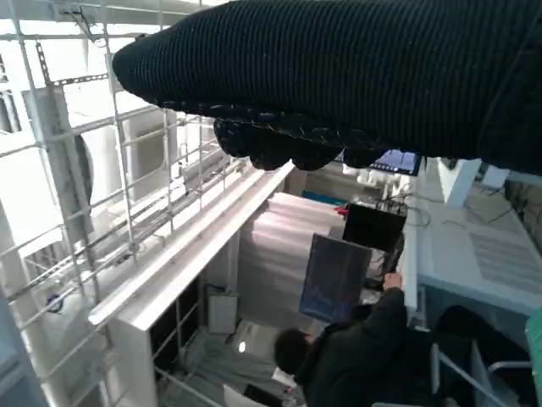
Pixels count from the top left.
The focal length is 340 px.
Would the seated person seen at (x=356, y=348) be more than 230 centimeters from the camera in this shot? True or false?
false
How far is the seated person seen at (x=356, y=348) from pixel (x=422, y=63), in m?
~1.170 meters
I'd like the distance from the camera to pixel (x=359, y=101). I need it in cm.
Maybe 6.2 centimeters.
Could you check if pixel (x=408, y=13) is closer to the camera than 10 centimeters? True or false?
true
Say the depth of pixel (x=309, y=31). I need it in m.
0.062 meters or so.
